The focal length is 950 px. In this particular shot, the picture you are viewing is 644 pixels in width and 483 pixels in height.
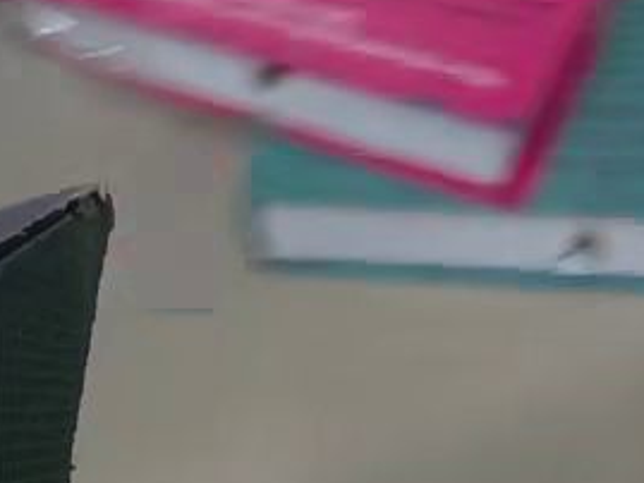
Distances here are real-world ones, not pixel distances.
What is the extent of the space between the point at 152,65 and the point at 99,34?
0.02 metres

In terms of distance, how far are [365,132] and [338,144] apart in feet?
0.04

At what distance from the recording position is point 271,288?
10.12 inches

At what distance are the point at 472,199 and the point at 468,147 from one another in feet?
0.06

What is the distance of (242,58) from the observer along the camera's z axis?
0.24 metres

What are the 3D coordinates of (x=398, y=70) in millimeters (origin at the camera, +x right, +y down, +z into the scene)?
(18, -41, 223)

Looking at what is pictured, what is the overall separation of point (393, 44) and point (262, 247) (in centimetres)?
6.9

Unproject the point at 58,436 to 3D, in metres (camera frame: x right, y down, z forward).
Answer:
(-0.023, 0.017, 0.087)

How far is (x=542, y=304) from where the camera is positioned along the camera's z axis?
240mm

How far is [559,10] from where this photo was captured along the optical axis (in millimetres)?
227

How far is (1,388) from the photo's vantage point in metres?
0.07

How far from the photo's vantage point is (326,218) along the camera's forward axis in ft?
0.80

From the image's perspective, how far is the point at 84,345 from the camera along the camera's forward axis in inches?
3.77

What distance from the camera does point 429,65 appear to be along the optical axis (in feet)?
0.73

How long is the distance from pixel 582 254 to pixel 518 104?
0.05 m

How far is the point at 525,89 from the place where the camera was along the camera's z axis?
0.702ft

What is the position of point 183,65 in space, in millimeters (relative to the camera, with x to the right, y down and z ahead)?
(-37, -47, 250)

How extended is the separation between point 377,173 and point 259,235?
38mm
